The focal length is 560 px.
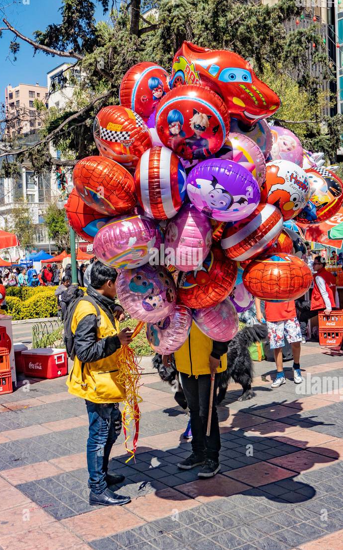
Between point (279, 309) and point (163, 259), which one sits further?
point (279, 309)

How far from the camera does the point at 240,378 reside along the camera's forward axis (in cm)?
713

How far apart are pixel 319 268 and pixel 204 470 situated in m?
6.18

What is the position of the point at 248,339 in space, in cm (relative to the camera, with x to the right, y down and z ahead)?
(103, 87, 755)

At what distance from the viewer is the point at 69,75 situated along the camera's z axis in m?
15.8

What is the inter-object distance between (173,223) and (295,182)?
88 cm

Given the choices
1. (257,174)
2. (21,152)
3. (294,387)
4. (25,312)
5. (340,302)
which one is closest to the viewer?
(257,174)

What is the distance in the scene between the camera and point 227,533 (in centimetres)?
370

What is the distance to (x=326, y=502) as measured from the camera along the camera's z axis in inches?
163

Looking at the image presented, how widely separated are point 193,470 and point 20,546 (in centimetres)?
167

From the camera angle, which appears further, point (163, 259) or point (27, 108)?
point (27, 108)

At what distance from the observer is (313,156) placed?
4.88 metres

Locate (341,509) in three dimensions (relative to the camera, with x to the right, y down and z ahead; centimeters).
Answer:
(121, 167, 400)

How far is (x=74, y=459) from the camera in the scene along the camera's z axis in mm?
5272

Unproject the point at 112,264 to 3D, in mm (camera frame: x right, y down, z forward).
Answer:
(-383, -69, 3666)

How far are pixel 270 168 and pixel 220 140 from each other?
478mm

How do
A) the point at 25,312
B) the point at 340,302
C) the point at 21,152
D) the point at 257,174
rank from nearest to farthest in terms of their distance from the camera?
the point at 257,174 → the point at 340,302 → the point at 21,152 → the point at 25,312

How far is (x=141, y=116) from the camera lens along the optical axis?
3.99 meters

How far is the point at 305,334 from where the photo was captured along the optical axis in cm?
1179

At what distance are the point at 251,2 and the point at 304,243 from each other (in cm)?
1111

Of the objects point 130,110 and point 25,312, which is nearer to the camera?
point 130,110

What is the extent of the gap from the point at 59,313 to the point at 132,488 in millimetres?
10053

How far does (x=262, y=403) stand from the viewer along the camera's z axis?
699 cm
